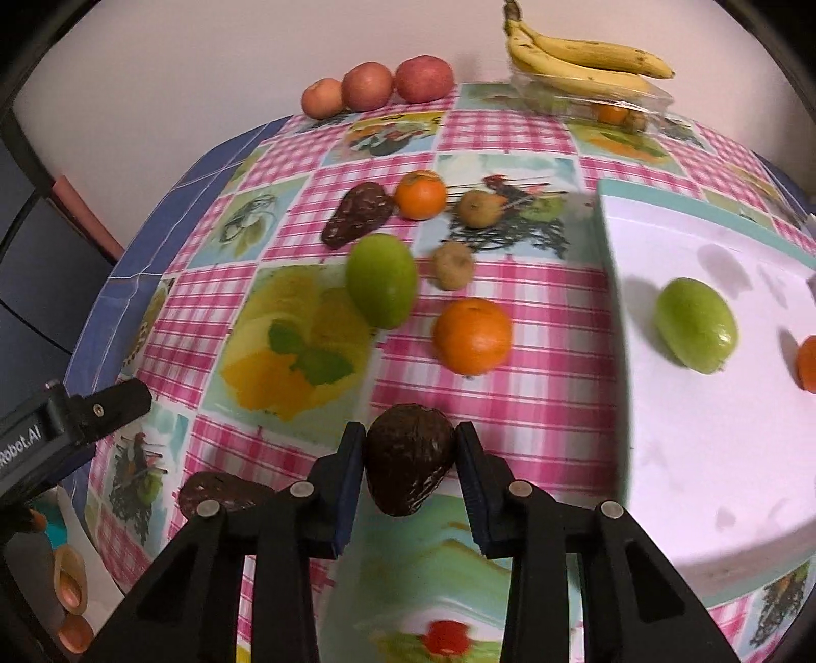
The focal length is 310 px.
with the dark avocado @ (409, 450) as reference, is the green fruit @ (381, 268) up or down in the image
Return JSON. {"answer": "up"}
Is the width of the small orange @ (472, 332) too great for fingers that open to 60 millimetres? Return JSON. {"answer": false}
Would the robot find the green fruit @ (381, 268) narrow enough for its fingers, which open to 20 millimetres? Return JSON. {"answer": false}
On the screen, which way vertically is the small orange @ (472, 332) from the dark avocado? Up or down? Return JSON. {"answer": "up"}
